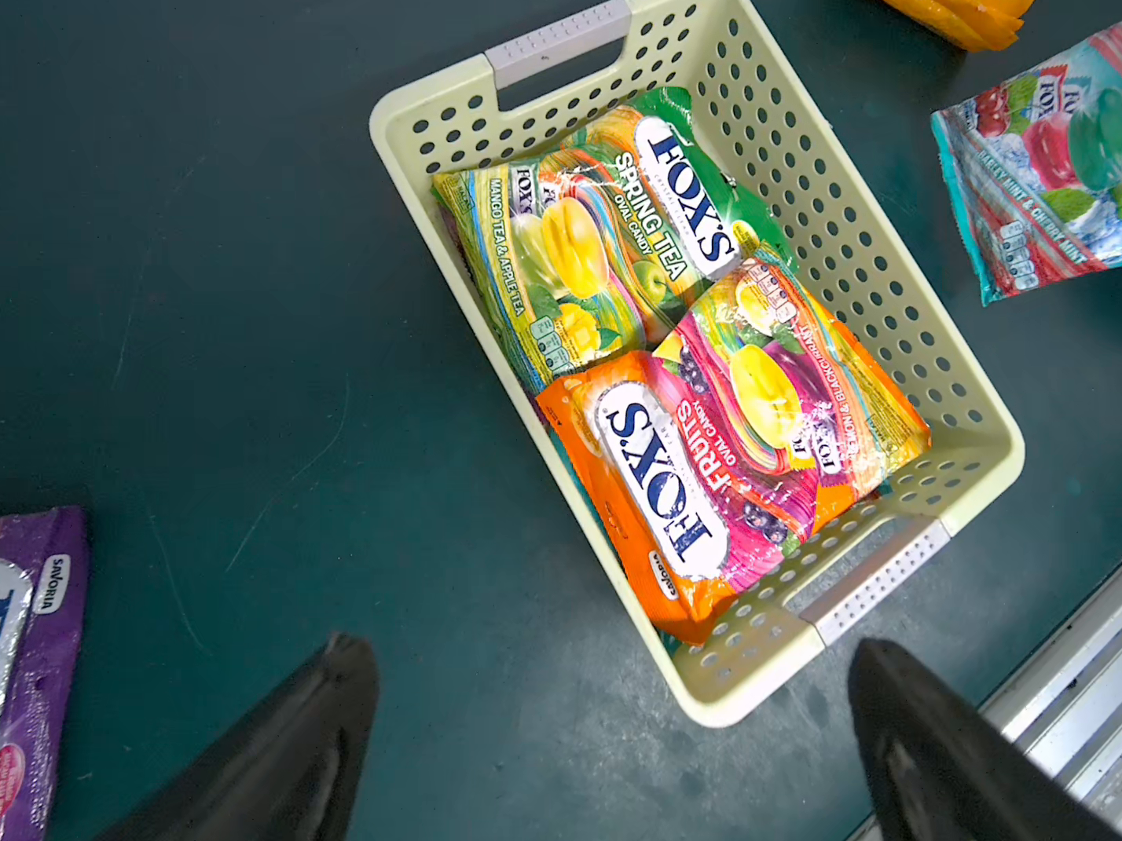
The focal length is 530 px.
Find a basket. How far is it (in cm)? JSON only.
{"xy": [702, 43], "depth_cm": 31.4}
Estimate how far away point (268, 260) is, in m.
0.291
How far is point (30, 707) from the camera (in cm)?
22.6
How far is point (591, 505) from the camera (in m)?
0.269
